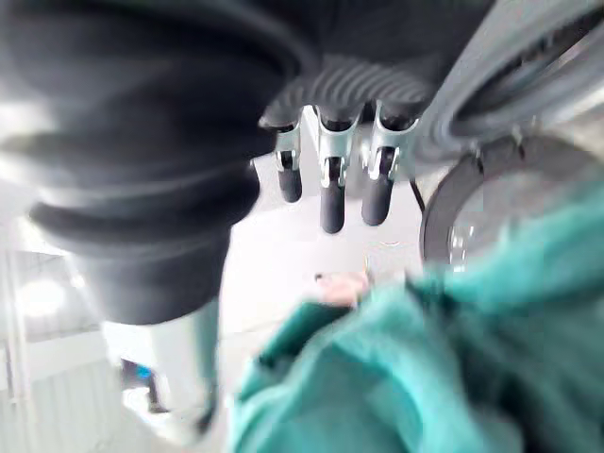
the point at x=215, y=265 distance from viewpoint	7.9 centimeters
lens-to-point at x=393, y=137 distance	12.9 centimeters
the point at x=198, y=312 depth estimate	8.6 centimeters
measured depth of the point at x=146, y=237	6.2 centimeters
estimated depth of the point at x=594, y=354	7.2 centimeters
the point at x=146, y=237–the point at x=500, y=167 distance	56.3 centimeters
the point at x=195, y=206 depth	6.4 centimeters
